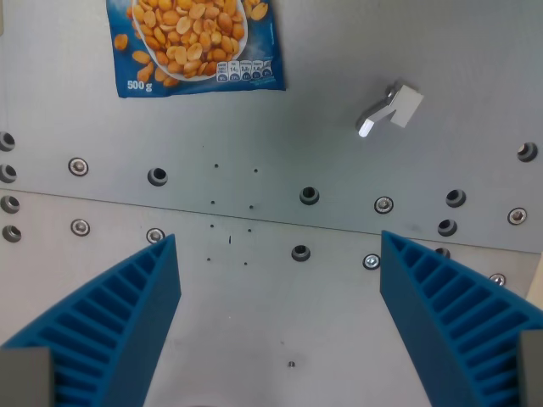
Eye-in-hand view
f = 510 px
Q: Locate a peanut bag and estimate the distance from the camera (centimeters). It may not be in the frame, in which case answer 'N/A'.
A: (196, 42), 33.8 cm
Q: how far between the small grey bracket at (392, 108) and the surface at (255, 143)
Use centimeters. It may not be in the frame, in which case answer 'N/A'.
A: 9.9 cm
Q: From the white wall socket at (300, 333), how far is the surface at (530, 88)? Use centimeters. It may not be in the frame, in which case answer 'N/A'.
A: N/A
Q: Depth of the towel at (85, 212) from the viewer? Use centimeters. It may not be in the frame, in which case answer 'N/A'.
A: N/A
